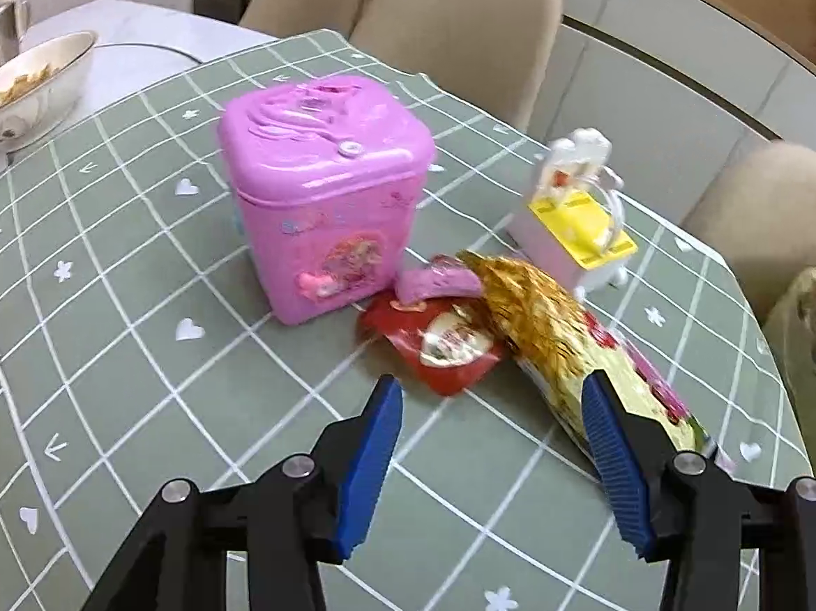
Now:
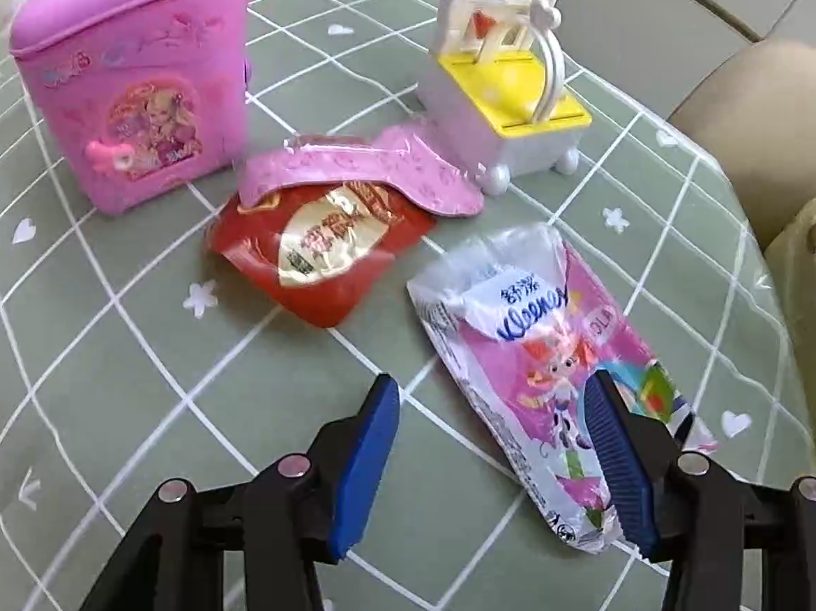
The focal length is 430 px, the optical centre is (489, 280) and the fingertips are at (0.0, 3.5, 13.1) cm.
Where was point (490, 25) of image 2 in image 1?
[564, 178]
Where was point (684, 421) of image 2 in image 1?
[712, 452]
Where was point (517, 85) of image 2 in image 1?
[587, 225]
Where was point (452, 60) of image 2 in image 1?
[538, 207]
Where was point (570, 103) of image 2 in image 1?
[622, 235]
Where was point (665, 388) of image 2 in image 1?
[698, 431]
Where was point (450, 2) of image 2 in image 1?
[542, 168]
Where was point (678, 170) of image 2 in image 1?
[694, 270]
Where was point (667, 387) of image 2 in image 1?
[699, 430]
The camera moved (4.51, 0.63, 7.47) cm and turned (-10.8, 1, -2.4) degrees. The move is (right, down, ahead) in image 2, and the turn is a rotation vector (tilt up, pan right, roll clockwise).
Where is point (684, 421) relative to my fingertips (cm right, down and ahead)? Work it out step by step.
Same point in image 1: (712, 452)
Lens distortion: too large to triangulate
Depth by eye ~ 14.1 cm
Right of the camera ~ 7.2 cm
Down from the camera ~ 5.2 cm
Offset = (right, down, depth) - fingertips = (7.2, 5.2, 14.1) - (0.0, 3.5, 13.1) = (7.2, 1.7, 1.0) cm
Is that point where the fingertips would close? no
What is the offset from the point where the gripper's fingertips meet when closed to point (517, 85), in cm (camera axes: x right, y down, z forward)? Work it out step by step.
Same point in image 1: (587, 225)
Lens distortion: small
With the camera's turn undone = (587, 225) rotated by (10.8, -1, 2.4) degrees = (587, 144)
Disparity in x = 587 - 517 = 70 px
Pixels from centre = 587 - 489 = 98 px
Depth = (focal length * move right - pixels from centre * move ahead) / disparity = (430 * 4.51 - 98 * 7.47) / 70 = (1939.3 - 732.06) / 70 = 1207.24 / 70 = 17.2 cm
Right of the camera ~ 1.2 cm
Down from the camera ~ -8.5 cm
Offset = (right, down, depth) - fingertips = (1.2, -8.5, 17.2) - (0.0, 3.5, 13.1) = (1.2, -12.0, 4.1) cm
Is that point where the fingertips would close? no
